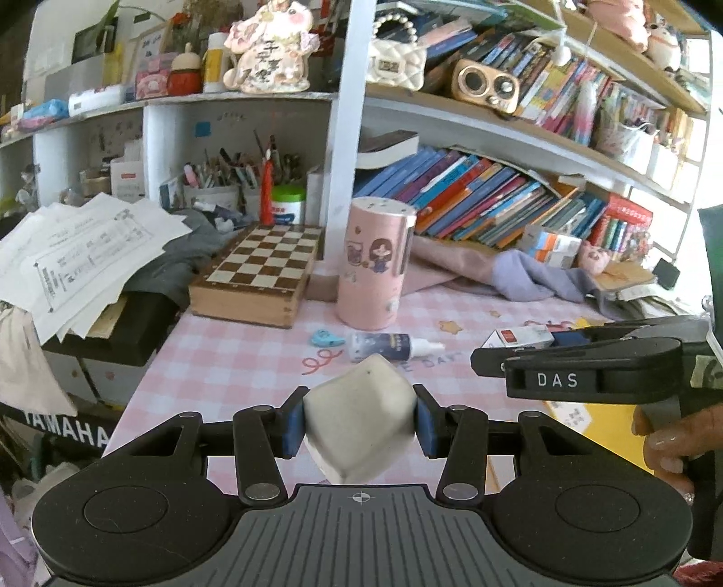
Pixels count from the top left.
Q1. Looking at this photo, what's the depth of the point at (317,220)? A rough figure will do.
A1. Roughly 66 cm

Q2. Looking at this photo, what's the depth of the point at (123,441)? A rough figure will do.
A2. Roughly 25 cm

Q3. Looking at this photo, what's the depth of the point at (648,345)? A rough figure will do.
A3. Roughly 10 cm

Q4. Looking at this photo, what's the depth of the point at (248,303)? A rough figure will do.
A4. Roughly 42 cm

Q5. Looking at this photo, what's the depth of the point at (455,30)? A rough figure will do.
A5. Roughly 45 cm

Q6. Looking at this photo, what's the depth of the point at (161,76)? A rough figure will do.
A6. Roughly 47 cm

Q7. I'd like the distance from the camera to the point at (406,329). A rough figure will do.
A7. Roughly 47 cm

